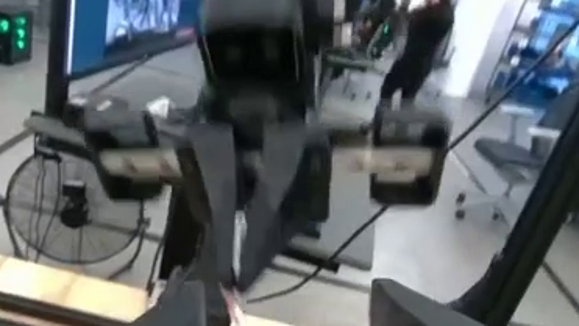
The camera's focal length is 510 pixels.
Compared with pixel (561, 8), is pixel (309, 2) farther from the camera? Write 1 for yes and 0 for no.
0
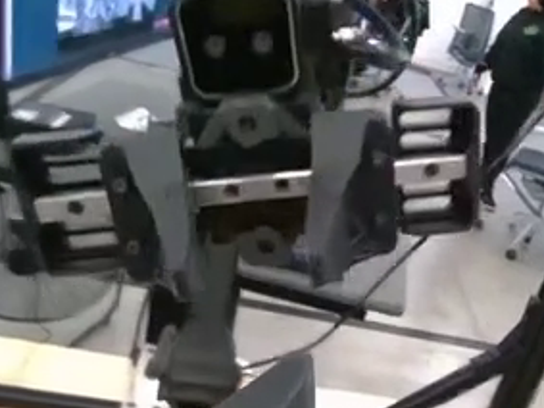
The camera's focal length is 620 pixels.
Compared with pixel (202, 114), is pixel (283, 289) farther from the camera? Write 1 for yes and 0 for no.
1
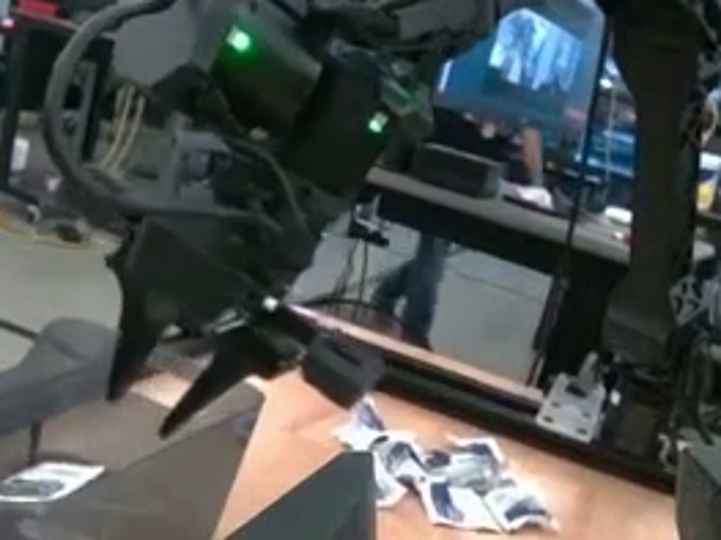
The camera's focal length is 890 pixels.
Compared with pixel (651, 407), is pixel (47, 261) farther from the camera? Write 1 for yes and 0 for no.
1
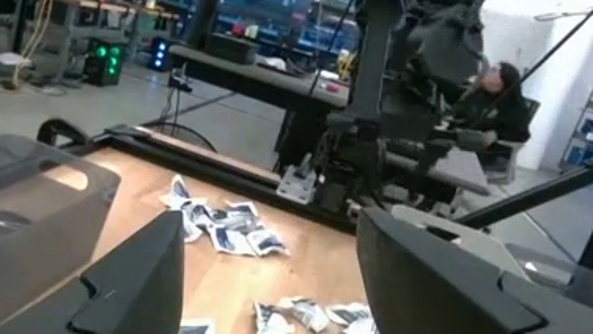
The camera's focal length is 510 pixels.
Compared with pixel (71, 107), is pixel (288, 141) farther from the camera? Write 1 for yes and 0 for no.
0
